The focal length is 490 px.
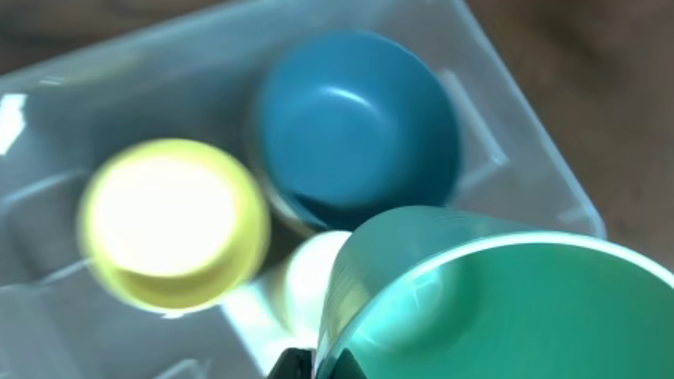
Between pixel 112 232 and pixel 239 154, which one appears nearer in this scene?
pixel 112 232

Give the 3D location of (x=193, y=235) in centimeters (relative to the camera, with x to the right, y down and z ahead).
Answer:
(-11.2, 3.5, 36.9)

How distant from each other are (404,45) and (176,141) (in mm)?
214

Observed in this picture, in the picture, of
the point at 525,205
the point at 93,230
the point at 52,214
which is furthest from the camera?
the point at 525,205

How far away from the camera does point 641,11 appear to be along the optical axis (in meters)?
0.72

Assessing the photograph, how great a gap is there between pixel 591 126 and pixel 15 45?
62.4 cm

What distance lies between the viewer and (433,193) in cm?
39.1

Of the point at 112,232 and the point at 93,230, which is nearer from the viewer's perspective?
the point at 93,230

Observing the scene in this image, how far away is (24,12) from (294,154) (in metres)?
0.26

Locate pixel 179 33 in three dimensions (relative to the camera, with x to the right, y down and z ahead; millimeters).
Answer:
(-100, -98, 302)

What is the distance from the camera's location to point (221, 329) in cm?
37.9

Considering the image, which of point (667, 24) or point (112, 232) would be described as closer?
point (112, 232)

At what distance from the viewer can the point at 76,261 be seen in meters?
0.35

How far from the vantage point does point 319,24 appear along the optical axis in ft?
1.28

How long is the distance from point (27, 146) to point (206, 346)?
0.20 metres

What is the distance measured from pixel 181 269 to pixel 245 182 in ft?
0.28

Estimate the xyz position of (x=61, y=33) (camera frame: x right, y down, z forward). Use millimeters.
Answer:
(-234, -133, 398)

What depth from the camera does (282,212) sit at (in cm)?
35.3

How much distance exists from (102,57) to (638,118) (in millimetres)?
651

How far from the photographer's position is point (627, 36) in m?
0.69

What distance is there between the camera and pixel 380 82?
41.4 cm

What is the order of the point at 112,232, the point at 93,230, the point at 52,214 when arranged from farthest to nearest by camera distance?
the point at 52,214 > the point at 112,232 > the point at 93,230

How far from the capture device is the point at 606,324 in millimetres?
118
